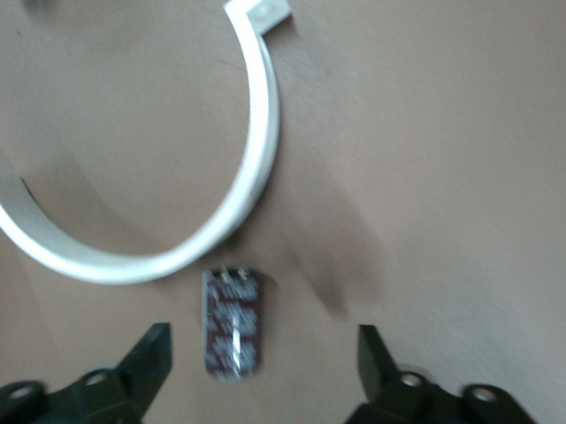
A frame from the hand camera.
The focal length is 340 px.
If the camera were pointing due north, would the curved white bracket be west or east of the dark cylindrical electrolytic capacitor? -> west
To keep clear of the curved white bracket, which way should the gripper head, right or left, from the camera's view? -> right
